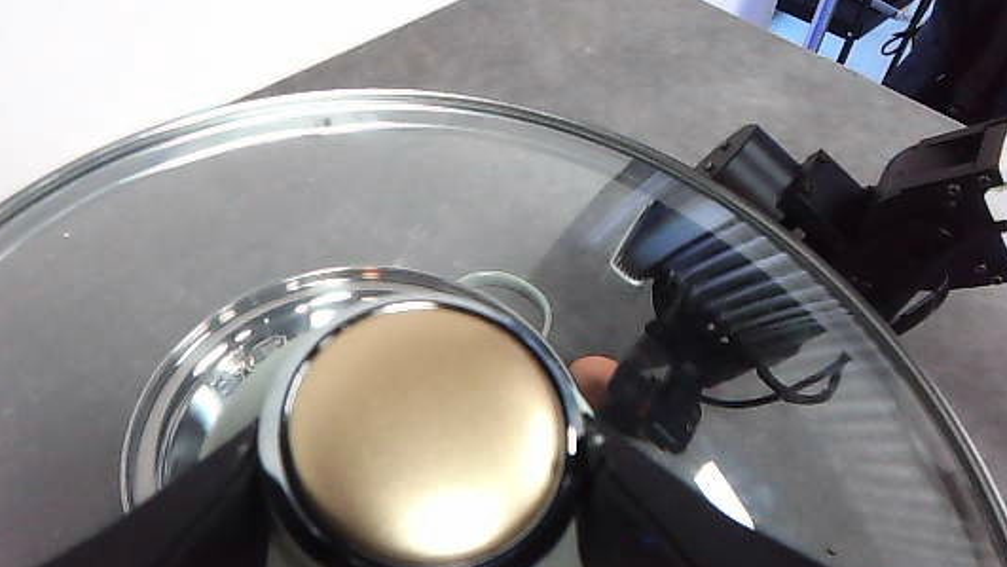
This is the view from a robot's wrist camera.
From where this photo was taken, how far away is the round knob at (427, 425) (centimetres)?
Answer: 11.0
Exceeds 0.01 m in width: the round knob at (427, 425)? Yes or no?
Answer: yes
